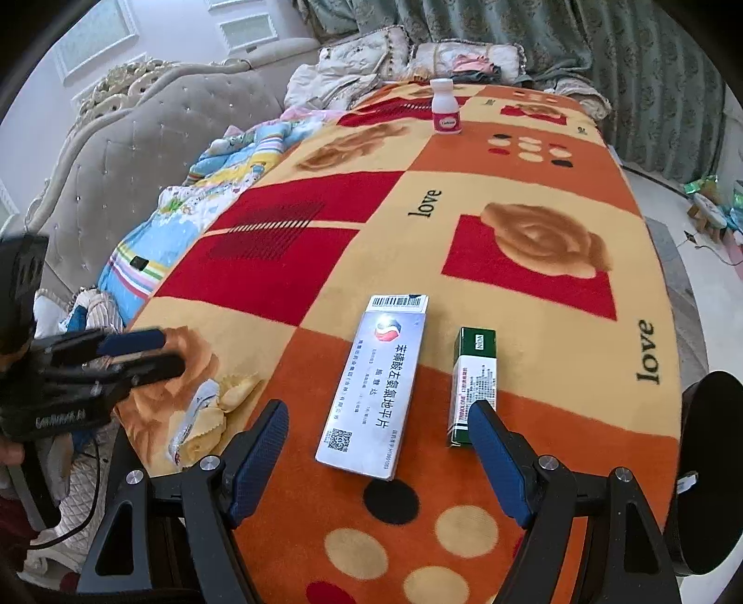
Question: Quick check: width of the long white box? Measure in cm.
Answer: It's about 4.6 cm across.

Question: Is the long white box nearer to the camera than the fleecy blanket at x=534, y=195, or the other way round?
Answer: The long white box is the nearer one.

